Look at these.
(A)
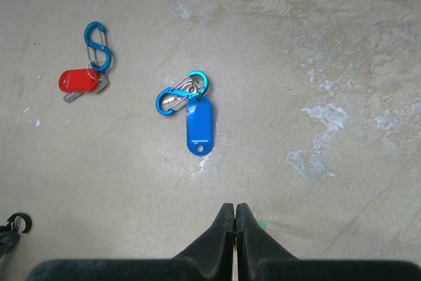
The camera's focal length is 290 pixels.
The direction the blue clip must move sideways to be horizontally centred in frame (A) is right.
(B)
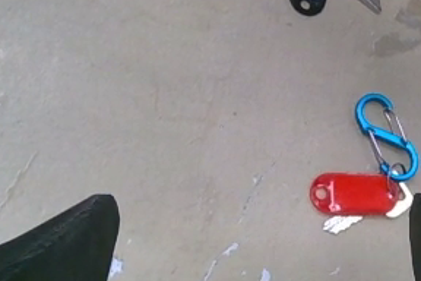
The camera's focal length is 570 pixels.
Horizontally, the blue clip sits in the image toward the right.
